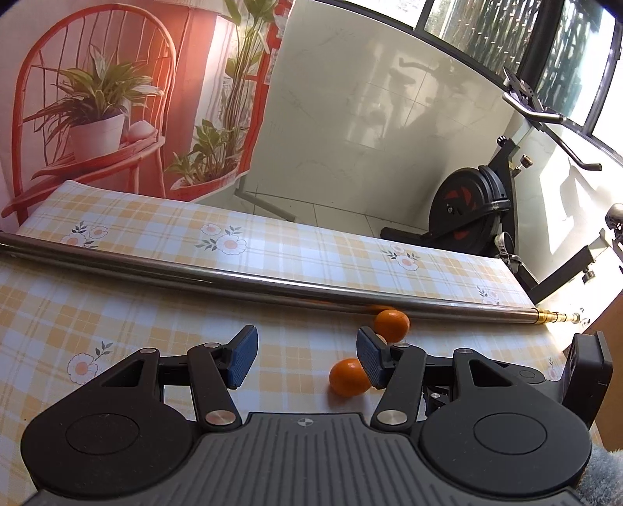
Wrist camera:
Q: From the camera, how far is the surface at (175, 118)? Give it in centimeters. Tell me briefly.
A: The surface at (175, 118) is at a depth of 64.3cm.
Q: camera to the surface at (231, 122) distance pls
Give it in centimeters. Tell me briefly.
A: The camera is separated from the surface at (231, 122) by 87.8cm.
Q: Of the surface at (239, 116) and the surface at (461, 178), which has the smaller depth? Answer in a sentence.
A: Between the surface at (239, 116) and the surface at (461, 178), the one that comes first in depth is the surface at (239, 116).
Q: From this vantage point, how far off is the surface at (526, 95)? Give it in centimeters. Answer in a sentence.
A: The camera sees the surface at (526, 95) at a depth of 80.4cm.
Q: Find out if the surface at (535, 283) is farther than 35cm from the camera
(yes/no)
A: Yes.
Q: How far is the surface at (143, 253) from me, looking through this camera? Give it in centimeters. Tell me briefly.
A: The surface at (143, 253) is at a depth of 30.2cm.
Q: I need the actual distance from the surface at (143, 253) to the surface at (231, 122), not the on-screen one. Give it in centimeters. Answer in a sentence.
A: distance from the surface at (143, 253) to the surface at (231, 122) is roughly 74.1cm
